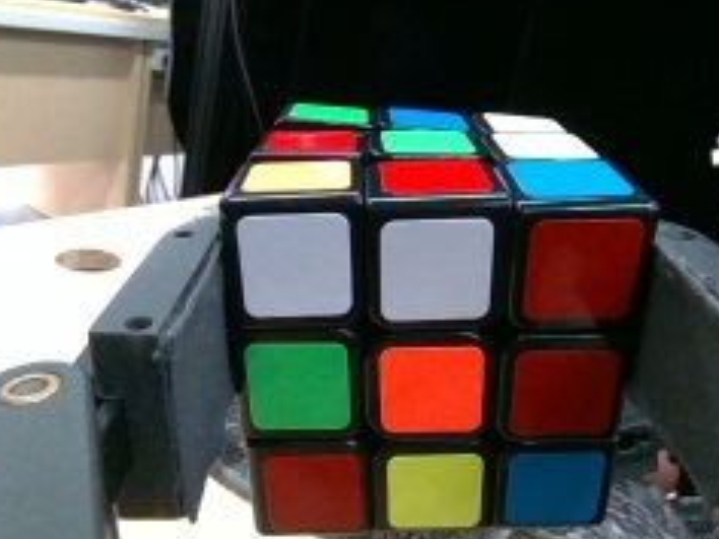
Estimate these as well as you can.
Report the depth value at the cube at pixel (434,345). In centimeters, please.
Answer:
It's about 9.5cm away.
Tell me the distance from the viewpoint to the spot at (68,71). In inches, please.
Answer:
66.0in, roughly.
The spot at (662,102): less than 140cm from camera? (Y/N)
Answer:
Y
